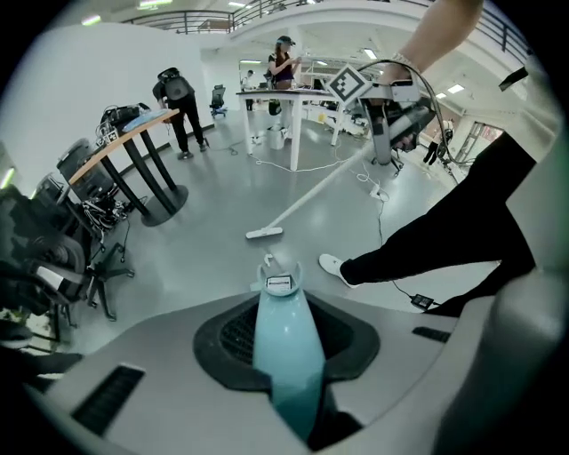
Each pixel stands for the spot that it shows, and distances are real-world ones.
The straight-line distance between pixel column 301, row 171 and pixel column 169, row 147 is 330 cm.
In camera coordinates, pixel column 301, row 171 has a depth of 147 cm.
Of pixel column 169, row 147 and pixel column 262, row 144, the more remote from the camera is pixel column 169, row 147.
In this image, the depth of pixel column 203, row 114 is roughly 280 cm.
